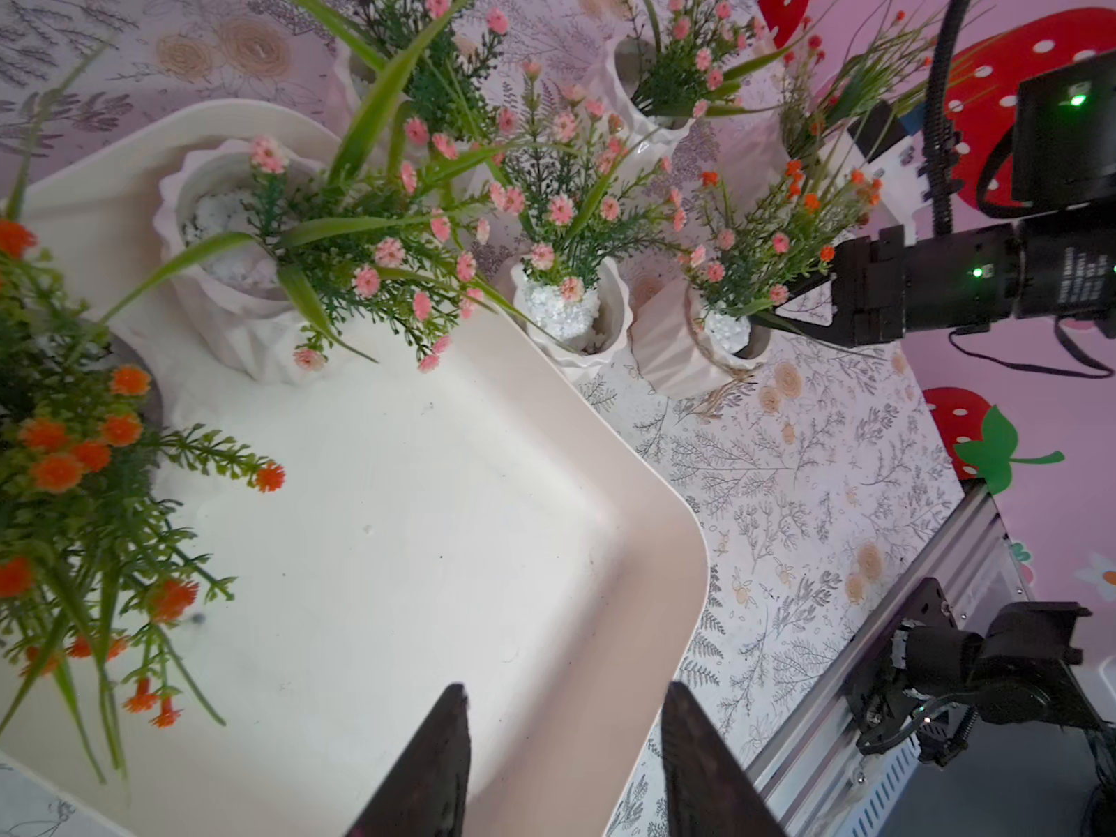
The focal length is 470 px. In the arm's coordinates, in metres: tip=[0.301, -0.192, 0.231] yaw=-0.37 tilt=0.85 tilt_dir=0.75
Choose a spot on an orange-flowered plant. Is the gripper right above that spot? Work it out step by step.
Orange-flowered plant: at (27, 435)
Going straight down, the gripper lands at: (414, 616)
Offset right in the image ≈ -0.122 m
Offset up in the image ≈ 0.056 m
Image right, in the arm's axes = (cos(yaw), sin(yaw)) = (cos(-0.37), sin(-0.37)) = (0.932, -0.362)
Image up, in the arm's axes = (-sin(yaw), cos(yaw)) = (0.362, 0.932)
Move = offset right × image right + offset up × image up = -0.122 × (0.932, -0.362) + 0.056 × (0.362, 0.932) = (-0.093, 0.096) m
Target = tip + move = (0.301, -0.192) + (-0.093, 0.096) = (0.208, -0.096) m
Distance to move = √((-0.093)² + 0.096²) = 0.134 m
Lined up (within 0.02 m)? 0.134 ≥ 0.02, so no
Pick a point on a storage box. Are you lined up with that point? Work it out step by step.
Storage box: at (390, 507)
Going straight down, the gripper lands at: (414, 616)
Offset right in the image ≈ -0.020 m
Offset up in the image ≈ 0.059 m
Image right, in the arm's axes = (cos(yaw), sin(yaw)) = (cos(-0.37), sin(-0.37)) = (0.932, -0.362)
Image up, in the arm's axes = (-sin(yaw), cos(yaw)) = (0.362, 0.932)
Move = offset right × image right + offset up × image up = -0.020 × (0.932, -0.362) + 0.059 × (0.362, 0.932) = (0.003, 0.062) m
Target = tip + move = (0.301, -0.192) + (0.003, 0.062) = (0.304, -0.130) m
Distance to move = √(0.003² + 0.062²) = 0.062 m
Lined up (within 0.02 m)? 0.062 ≥ 0.02, so no
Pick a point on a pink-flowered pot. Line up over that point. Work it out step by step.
Pink-flowered pot: at (231, 305)
Going straight down, the gripper lands at: (414, 616)
Offset right in the image ≈ -0.098 m
Offset up in the image ≈ 0.128 m
Image right, in the arm's axes = (cos(yaw), sin(yaw)) = (cos(-0.37), sin(-0.37)) = (0.932, -0.362)
Image up, in the arm's axes = (-sin(yaw), cos(yaw)) = (0.362, 0.932)
Move = offset right × image right + offset up × image up = -0.098 × (0.932, -0.362) + 0.128 × (0.362, 0.932) = (-0.045, 0.155) m
Target = tip + move = (0.301, -0.192) + (-0.045, 0.155) = (0.256, -0.037) m
Distance to move = √((-0.045)² + 0.155²) = 0.161 m
Lined up to begin with (within 0.02 m)? 0.161 ≥ 0.02, so no
